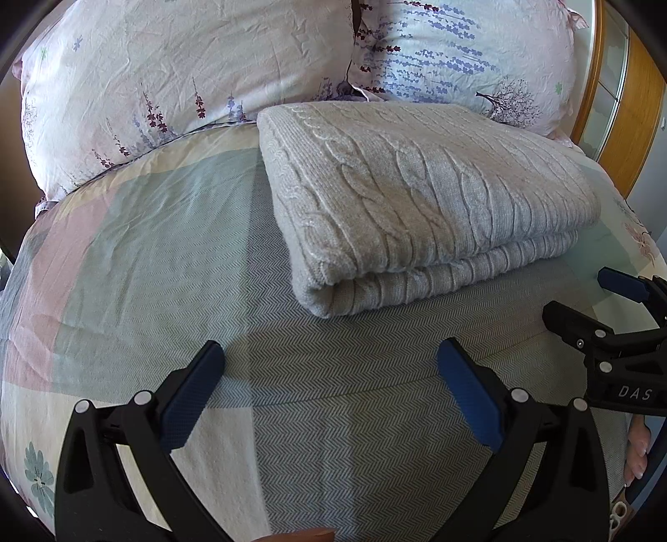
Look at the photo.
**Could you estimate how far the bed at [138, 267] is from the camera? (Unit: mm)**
The camera is 138mm from the bed at [138, 267].

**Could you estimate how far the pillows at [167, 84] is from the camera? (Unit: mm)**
The camera is 172mm from the pillows at [167, 84].

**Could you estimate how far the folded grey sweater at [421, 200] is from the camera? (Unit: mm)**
The camera is 108mm from the folded grey sweater at [421, 200].

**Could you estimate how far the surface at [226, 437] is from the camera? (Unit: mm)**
The camera is 85mm from the surface at [226, 437].

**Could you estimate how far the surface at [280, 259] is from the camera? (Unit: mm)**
The camera is 141mm from the surface at [280, 259].

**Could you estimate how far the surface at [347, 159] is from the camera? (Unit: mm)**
The camera is 107mm from the surface at [347, 159].

